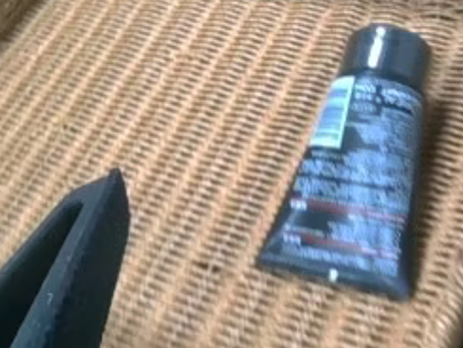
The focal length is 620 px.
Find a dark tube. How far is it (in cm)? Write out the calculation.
Pixel: (354, 163)
Opposite edges: (332, 282), (389, 25)
Size in pixels = sqrt((389 - 332)^2 + (282 - 25)^2) = 263 px
Real size ≈ 12.7 cm
Distance = focal length * real size / size in pixels = 620 * 12.7 / 263 = 29.9 cm
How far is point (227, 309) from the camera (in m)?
0.296
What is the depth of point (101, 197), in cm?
11.1
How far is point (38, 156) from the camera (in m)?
0.382
